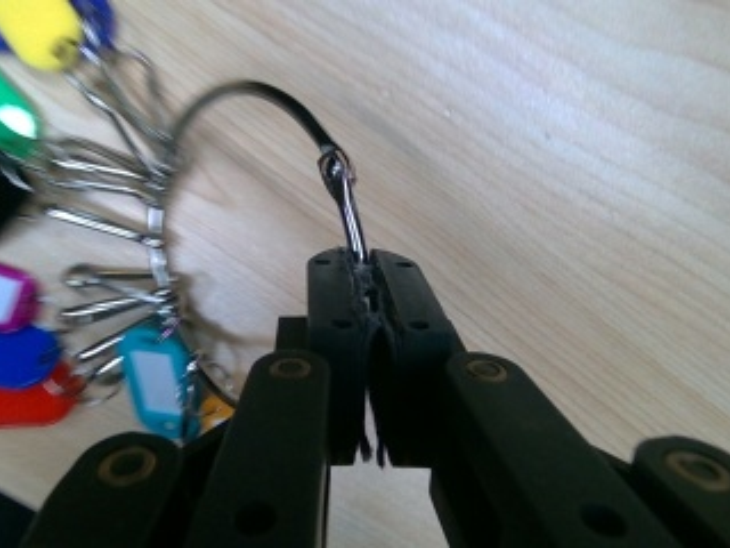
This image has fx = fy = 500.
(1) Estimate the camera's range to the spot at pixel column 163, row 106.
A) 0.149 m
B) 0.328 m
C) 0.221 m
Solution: A
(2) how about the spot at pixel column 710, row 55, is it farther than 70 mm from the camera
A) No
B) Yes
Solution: B
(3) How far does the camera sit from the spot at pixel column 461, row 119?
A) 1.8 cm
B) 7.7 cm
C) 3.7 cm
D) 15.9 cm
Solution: D
